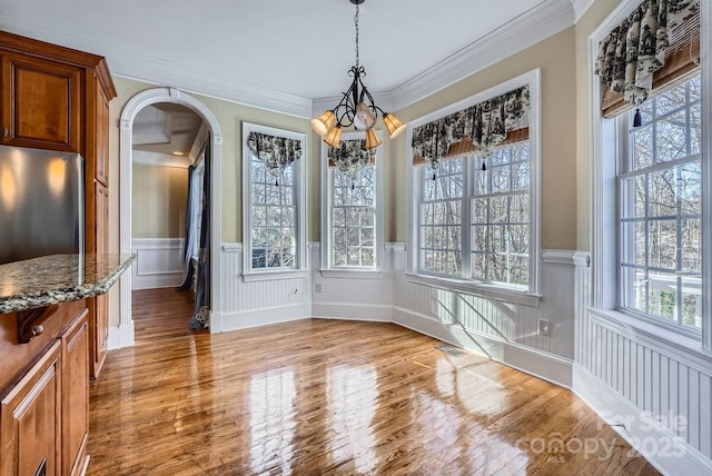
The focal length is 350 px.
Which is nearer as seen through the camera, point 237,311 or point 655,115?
point 655,115

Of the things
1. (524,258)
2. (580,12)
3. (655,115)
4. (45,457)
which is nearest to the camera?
(45,457)

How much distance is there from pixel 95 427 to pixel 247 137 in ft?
10.2

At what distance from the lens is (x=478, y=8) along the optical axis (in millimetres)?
2674

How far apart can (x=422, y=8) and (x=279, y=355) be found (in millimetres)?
3139

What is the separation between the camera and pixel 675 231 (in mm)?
1821

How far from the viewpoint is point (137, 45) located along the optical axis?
324 cm

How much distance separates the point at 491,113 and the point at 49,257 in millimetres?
3212

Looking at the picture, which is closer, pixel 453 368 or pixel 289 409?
pixel 289 409

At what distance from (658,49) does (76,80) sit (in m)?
3.60

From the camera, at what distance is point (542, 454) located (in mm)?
1846

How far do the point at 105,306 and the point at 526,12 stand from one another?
170 inches

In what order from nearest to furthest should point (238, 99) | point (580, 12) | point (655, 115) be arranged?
point (655, 115) < point (580, 12) < point (238, 99)

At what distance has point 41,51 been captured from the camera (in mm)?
2412

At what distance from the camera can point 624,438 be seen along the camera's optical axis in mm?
1979

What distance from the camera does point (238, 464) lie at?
1762 millimetres

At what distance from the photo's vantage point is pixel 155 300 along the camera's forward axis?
228 inches

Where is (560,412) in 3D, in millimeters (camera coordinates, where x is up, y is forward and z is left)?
(-1120, 2262, -1314)

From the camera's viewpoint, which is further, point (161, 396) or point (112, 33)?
point (112, 33)

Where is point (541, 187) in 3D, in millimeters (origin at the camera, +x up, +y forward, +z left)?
(395, 2742, -1445)

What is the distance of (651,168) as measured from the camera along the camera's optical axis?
6.46 feet

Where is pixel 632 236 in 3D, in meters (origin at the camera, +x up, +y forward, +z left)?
(0.01, 2.16, -1.70)

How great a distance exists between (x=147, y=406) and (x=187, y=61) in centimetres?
317
